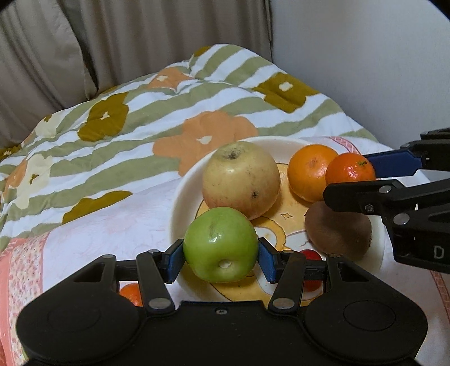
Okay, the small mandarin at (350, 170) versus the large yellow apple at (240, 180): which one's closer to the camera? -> small mandarin
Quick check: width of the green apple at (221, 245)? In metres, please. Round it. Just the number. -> 0.05
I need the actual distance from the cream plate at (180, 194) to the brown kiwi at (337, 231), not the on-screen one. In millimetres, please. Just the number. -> 144
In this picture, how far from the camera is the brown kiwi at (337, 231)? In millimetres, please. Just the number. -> 149
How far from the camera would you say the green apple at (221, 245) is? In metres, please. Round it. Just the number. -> 0.12
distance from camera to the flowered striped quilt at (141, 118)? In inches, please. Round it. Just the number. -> 25
